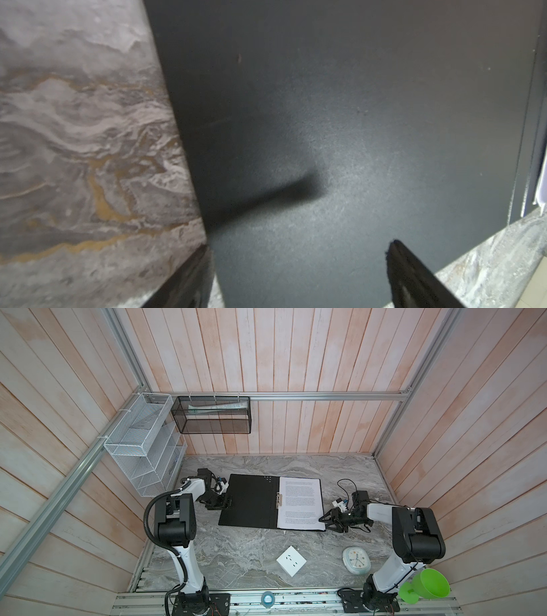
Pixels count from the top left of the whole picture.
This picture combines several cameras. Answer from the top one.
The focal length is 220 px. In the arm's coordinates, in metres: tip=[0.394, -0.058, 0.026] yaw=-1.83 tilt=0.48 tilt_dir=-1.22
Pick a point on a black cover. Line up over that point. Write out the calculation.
Black cover: at (332, 93)
Going straight down, the gripper lands at: (284, 231)
Error right in the image ≈ 0.023 m
Error up in the image ≈ 0.062 m
Image right, in the arm's axes = (cos(yaw), sin(yaw)) = (cos(-1.83), sin(-1.83)) = (-0.256, -0.967)
Image up, in the arm's axes = (-sin(yaw), cos(yaw)) = (0.967, -0.256)
Move = error right × image right + error up × image up = 0.023 × (-0.256, -0.967) + 0.062 × (0.967, -0.256) = (0.054, -0.038) m
Goal = tip + move = (0.394, -0.058) + (0.054, -0.038) = (0.448, -0.096) m
Length of the move = √(0.054² + (-0.038)²) = 0.066 m
Lined up before the move (within 0.02 m)? 0.066 ≥ 0.02, so no
